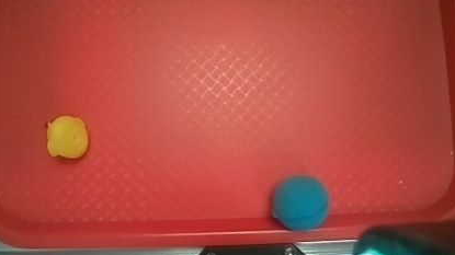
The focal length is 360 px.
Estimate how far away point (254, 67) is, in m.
0.294
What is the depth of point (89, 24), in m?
0.293
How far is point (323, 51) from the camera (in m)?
0.295
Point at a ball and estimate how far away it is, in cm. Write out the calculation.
Location: (302, 201)
Opposite edges: (273, 203), (329, 203)
Size in pixels = 329 - 273 = 56 px
Real size ≈ 4.0 cm
Distance from the camera = focal length · real size / size in pixels = 360 · 4.0 / 56 = 25.7 cm
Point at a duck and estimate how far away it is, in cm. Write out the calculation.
Location: (68, 138)
Opposite edges: (67, 116), (67, 158)
Size in pixels = 158 - 116 = 42 px
Real size ≈ 3.1 cm
Distance from the camera = focal length · real size / size in pixels = 360 · 3.1 / 42 = 26.6 cm
